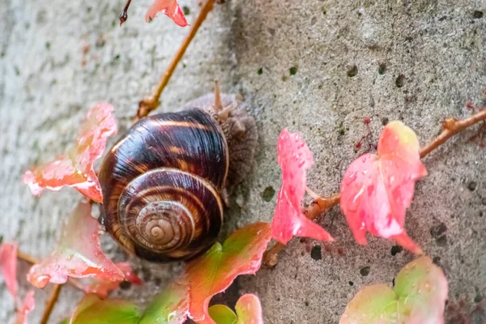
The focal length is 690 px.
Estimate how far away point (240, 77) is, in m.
0.210
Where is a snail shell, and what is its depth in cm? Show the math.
Position in the image: (176, 179)
Edges: (122, 245), (237, 103)
Apparent span = sqrt((237 - 122)**2 + (245 - 103)**2) = 183 px
Real span ~ 5.0 cm
Depth = focal length * real span / apparent span = 690 * 5.0 / 183 = 18.9 cm
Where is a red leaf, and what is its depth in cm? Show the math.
Position in the image: (384, 186)
Edges: (364, 243), (400, 121)
Apparent span = sqrt((400 - 364)**2 + (243 - 121)**2) = 127 px
Real span ~ 2.7 cm
Depth = focal length * real span / apparent span = 690 * 2.7 / 127 = 14.7 cm
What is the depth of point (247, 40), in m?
0.208
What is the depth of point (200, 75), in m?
0.215
